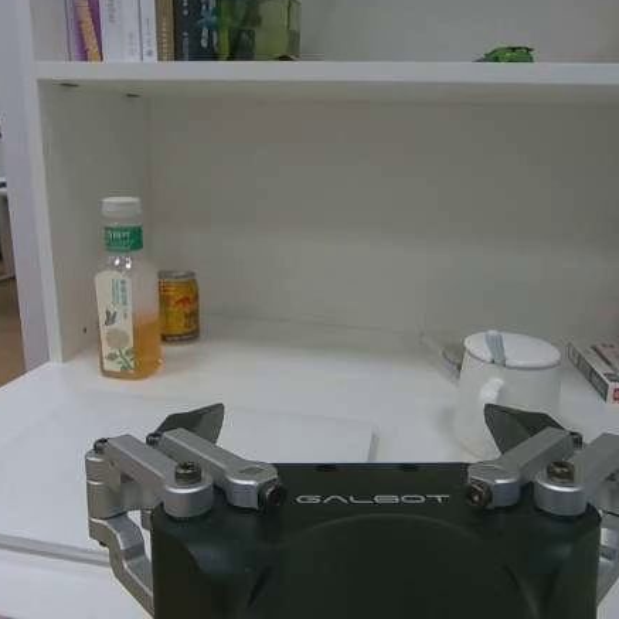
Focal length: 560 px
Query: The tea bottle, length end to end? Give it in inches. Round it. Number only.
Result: 8
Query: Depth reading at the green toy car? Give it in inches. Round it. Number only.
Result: 22
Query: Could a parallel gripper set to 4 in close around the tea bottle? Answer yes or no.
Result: yes
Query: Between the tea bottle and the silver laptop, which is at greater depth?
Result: tea bottle
